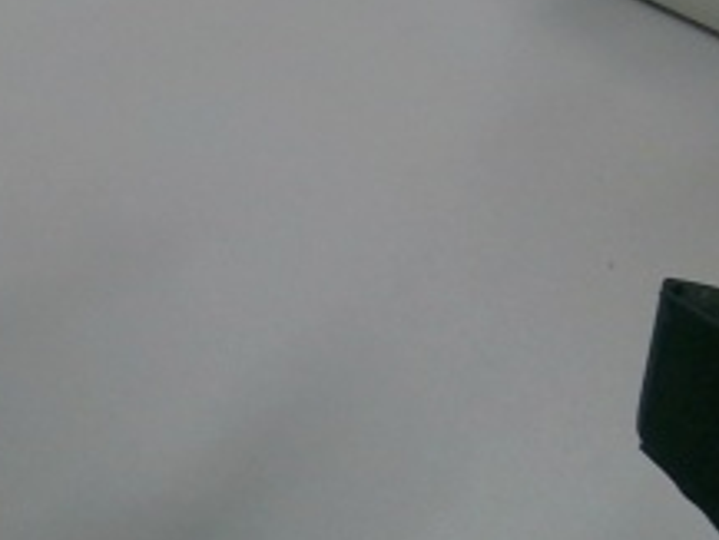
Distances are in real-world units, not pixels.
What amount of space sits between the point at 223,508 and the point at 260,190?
0.11 metres

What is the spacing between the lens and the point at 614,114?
12.47 inches

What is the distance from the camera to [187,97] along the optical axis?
0.853ft

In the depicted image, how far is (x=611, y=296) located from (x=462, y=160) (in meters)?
0.07

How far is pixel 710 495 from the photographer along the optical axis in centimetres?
9.2

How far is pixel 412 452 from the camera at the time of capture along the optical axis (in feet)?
0.60

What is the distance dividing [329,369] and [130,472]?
0.06 metres

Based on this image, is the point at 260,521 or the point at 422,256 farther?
the point at 422,256

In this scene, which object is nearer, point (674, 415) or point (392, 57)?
point (674, 415)

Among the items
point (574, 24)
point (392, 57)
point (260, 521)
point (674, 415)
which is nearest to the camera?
point (674, 415)

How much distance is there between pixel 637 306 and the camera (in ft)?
0.79

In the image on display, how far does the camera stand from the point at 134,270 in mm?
200

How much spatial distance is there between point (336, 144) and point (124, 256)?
0.09m

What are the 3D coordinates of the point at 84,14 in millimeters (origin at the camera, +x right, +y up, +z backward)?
(-114, 106, -282)

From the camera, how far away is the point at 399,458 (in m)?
0.18

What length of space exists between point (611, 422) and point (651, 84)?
0.19 metres

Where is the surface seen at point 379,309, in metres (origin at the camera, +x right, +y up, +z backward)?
(0.005, -0.011, -0.213)

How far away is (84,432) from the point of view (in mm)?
163

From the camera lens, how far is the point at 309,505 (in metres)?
0.17

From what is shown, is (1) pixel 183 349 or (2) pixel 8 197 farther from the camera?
(2) pixel 8 197

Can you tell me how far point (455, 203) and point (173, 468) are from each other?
136 millimetres

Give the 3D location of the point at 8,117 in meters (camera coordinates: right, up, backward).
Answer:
(-0.120, 0.053, -0.230)

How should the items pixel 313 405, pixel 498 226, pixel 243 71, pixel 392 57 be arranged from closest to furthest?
pixel 313 405 < pixel 498 226 < pixel 243 71 < pixel 392 57
